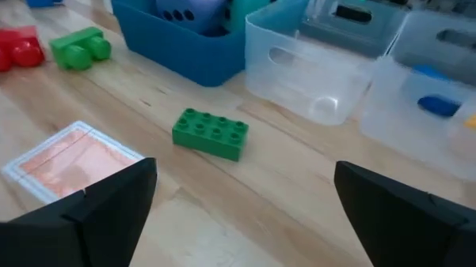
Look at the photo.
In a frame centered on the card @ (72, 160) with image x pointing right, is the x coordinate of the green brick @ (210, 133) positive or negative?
positive
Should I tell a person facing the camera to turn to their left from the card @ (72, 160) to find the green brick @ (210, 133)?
yes
